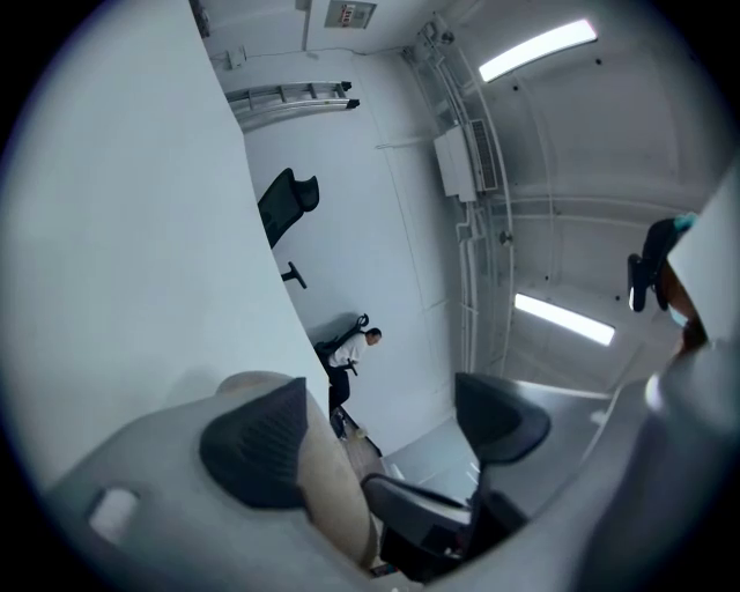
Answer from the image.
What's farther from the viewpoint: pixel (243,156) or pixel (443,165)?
pixel (443,165)
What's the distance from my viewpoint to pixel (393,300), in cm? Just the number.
251
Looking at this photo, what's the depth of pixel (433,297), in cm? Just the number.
277
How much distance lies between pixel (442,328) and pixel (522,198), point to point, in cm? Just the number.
239
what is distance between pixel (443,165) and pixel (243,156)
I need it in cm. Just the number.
245
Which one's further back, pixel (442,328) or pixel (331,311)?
pixel (442,328)
